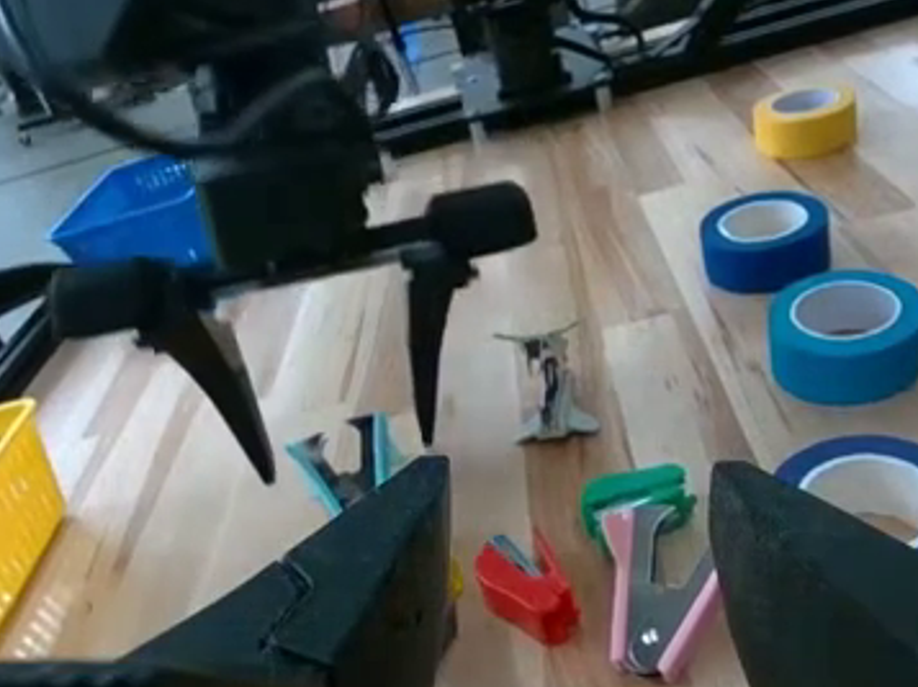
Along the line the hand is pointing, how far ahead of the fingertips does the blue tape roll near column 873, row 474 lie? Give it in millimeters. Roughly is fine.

143

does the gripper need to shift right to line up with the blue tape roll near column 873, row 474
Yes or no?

Yes

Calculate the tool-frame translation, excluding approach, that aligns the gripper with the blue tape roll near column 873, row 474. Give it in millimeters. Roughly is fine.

right by 106 and down by 68

